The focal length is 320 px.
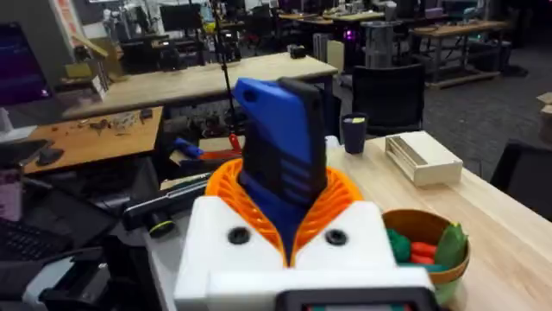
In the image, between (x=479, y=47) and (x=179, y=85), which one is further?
(x=479, y=47)

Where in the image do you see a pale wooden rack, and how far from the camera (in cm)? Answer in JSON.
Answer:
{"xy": [423, 159], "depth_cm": 79.4}

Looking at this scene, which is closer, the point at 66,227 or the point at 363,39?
the point at 66,227

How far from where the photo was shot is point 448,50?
4367 millimetres

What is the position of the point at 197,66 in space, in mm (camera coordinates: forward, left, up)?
(2832, 736, 761)

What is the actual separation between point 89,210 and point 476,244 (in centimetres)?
87.0

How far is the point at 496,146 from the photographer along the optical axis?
251.1 cm

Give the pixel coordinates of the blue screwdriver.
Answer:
[280, 155]

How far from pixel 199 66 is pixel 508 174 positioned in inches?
95.35

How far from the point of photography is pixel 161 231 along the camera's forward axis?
0.254 metres

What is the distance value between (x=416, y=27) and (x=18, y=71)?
4275mm

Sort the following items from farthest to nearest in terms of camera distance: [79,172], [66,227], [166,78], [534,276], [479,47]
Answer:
[479,47] > [166,78] > [79,172] > [66,227] > [534,276]

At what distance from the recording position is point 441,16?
427.7 cm

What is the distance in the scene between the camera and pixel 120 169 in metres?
1.526

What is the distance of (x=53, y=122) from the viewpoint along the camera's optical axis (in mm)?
1964

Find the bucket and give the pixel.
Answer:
(435, 279)

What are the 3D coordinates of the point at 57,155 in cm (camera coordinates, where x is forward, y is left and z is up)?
(140.0, 99.0, -1.9)

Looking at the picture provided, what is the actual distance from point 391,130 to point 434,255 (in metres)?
1.521

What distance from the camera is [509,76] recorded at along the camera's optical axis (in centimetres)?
413.1

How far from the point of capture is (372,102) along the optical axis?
6.060 feet
